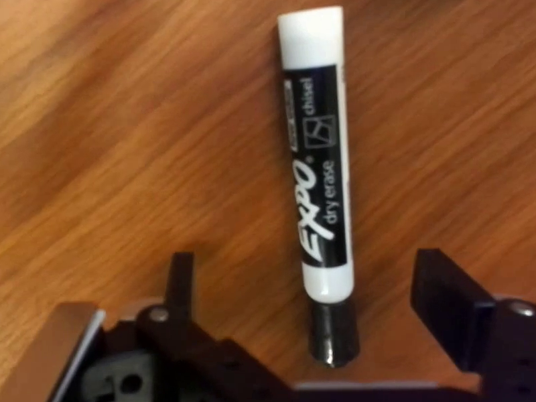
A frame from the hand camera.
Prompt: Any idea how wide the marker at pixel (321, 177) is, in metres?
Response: Around 0.016 m.

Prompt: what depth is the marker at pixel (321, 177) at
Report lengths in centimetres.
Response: Around 14.1 cm.

